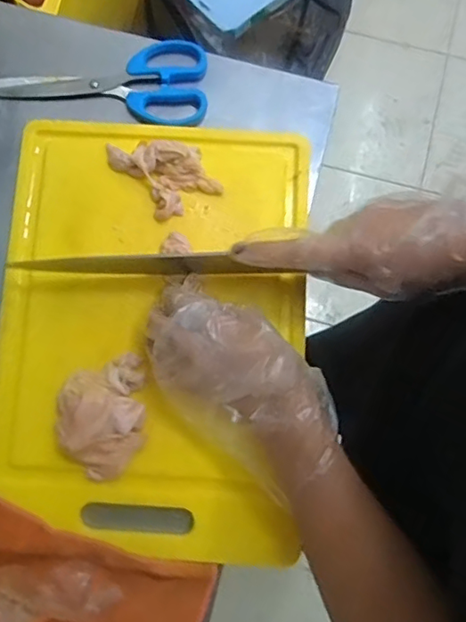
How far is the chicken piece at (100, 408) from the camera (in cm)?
41.2
